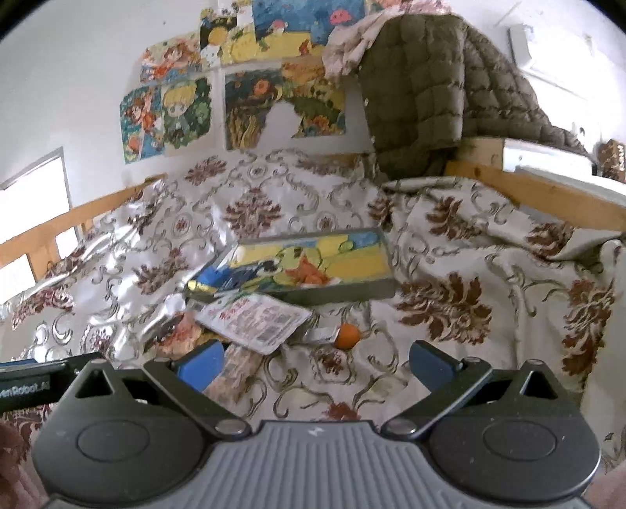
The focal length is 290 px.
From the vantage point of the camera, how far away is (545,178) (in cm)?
36.7

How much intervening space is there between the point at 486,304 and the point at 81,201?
71.84 inches

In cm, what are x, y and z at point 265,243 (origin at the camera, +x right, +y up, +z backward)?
(-12.2, 7.0, -69.3)

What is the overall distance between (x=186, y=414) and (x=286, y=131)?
127.3 cm

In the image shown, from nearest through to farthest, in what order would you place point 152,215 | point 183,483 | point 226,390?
point 183,483, point 226,390, point 152,215

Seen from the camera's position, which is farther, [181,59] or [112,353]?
[181,59]

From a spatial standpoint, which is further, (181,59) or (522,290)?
(181,59)

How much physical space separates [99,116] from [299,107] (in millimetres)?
1059

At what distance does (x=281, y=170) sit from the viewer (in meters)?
0.850

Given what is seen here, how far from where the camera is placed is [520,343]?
263mm

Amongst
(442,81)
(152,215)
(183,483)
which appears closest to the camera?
(183,483)

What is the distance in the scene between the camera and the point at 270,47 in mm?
981

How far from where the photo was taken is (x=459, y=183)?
23.28 inches

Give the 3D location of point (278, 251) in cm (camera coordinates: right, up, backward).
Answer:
(-8.9, 4.9, -67.3)

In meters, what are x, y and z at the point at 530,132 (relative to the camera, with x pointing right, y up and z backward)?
(0.594, 0.389, -0.575)

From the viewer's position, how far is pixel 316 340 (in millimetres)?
363

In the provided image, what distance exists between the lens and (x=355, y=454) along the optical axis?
0.048 meters

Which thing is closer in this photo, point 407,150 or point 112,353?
point 112,353

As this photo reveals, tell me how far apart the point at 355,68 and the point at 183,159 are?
0.845 m

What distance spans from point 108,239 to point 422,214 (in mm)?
778

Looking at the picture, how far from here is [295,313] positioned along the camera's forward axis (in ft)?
1.304

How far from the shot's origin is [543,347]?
244 mm

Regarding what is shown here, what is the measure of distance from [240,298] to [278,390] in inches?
6.84
